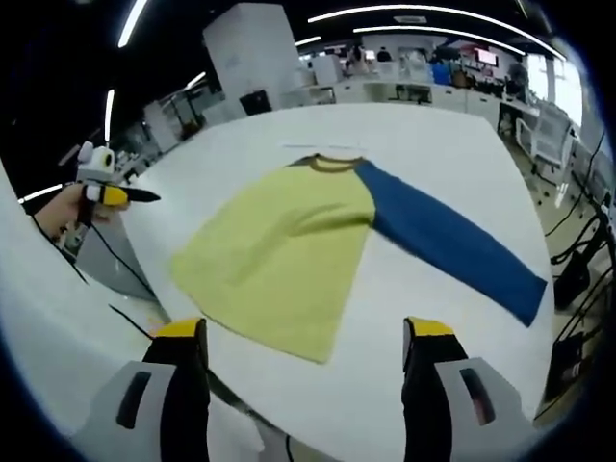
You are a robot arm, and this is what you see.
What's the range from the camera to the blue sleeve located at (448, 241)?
240 mm
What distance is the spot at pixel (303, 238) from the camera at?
320 mm
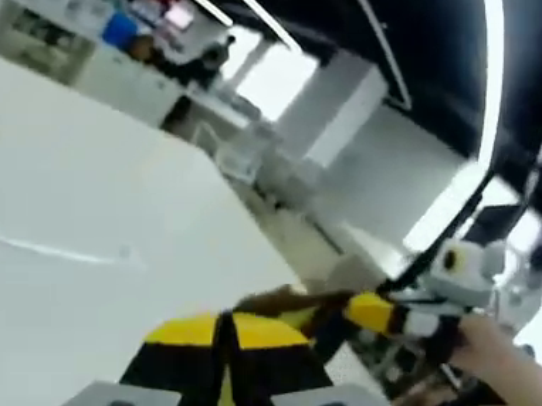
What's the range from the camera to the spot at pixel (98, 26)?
1607 mm
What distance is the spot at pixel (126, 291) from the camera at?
329 mm
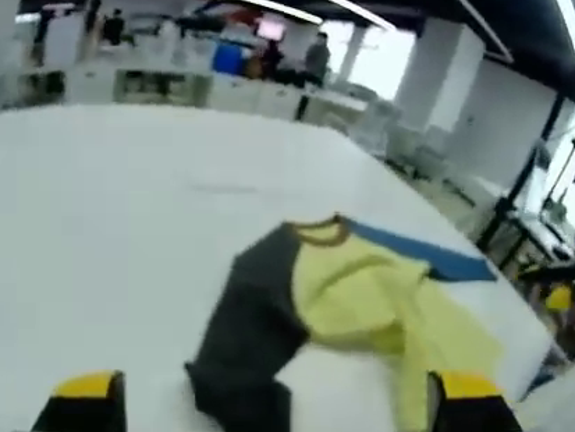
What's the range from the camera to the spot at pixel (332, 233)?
519 mm
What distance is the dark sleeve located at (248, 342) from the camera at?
279 mm
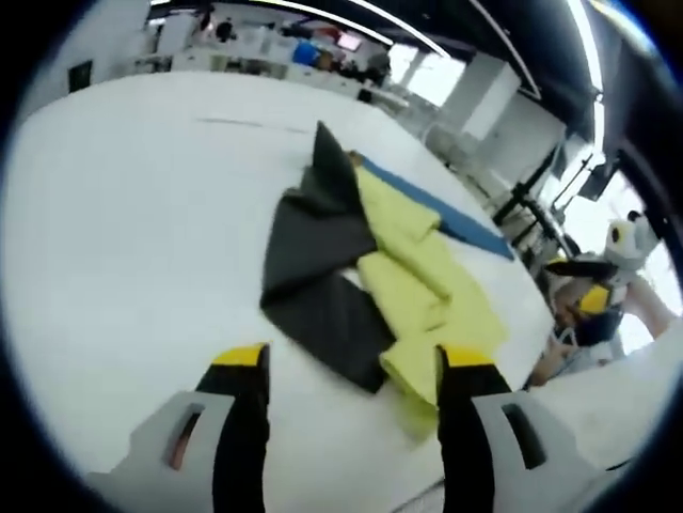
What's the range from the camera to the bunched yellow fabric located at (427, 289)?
243 mm
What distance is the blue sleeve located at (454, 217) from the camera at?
438 mm
